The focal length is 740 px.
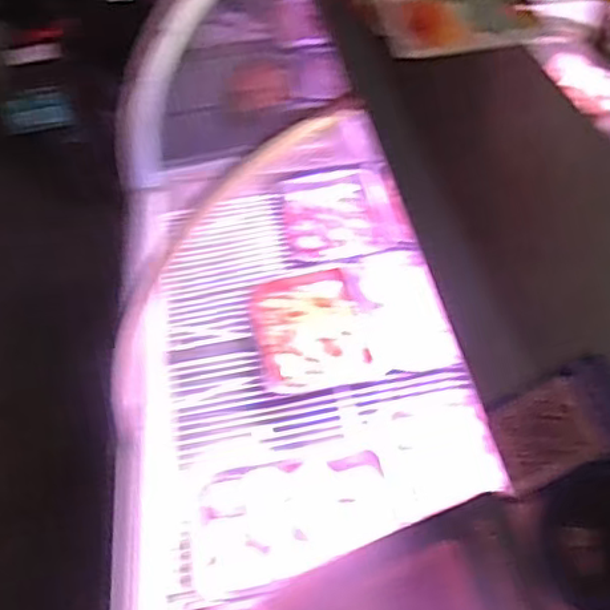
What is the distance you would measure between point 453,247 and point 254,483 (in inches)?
23.55

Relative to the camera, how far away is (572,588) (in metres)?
0.370

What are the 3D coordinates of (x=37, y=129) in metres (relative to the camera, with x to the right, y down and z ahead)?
(-0.835, -0.547, 2.353)

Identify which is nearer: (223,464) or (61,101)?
(223,464)

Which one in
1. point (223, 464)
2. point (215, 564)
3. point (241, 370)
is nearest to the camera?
point (215, 564)

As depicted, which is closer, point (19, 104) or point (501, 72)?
point (501, 72)

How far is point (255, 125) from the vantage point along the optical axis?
1874 mm

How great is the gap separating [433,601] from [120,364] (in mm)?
691

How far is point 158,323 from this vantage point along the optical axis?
4.500 feet

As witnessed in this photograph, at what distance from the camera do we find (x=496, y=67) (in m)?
0.764

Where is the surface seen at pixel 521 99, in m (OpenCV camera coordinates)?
(0.208, -0.198, 0.720)

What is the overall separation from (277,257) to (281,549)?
2.159 feet

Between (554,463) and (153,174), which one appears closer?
(554,463)

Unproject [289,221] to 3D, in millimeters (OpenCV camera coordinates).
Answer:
(-34, -179, 1602)

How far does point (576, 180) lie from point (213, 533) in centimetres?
70.2

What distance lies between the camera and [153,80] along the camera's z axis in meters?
1.499

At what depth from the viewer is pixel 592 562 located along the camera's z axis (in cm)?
36.8

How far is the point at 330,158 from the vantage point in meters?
1.576

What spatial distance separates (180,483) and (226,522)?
0.144m

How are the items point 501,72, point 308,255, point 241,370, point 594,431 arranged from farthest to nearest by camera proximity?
point 308,255 > point 241,370 > point 501,72 > point 594,431

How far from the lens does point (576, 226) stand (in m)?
0.590

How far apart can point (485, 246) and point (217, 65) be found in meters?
1.594

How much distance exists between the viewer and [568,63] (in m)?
1.301
